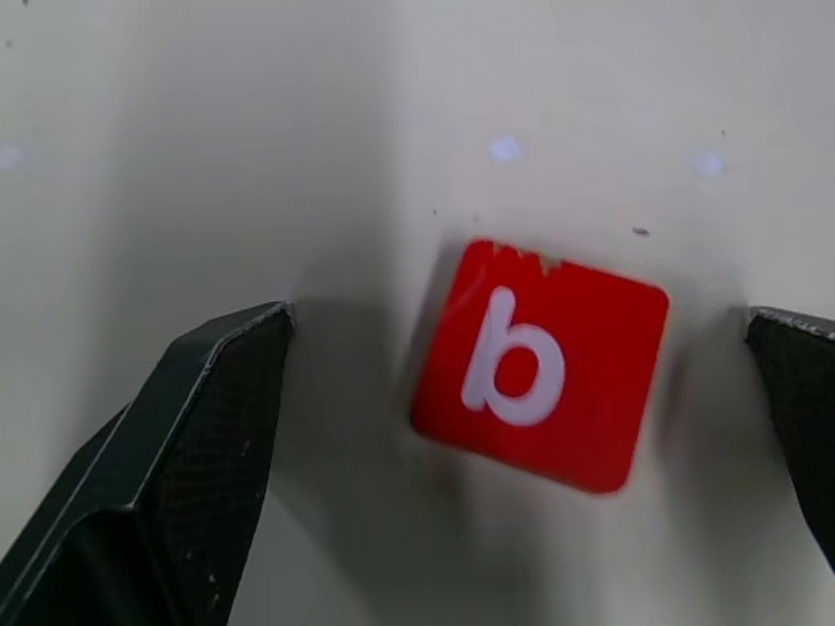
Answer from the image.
How broad is the red block, in inches?
1.2 in
How far back from the lens is the red block, in inches?
3.5 in
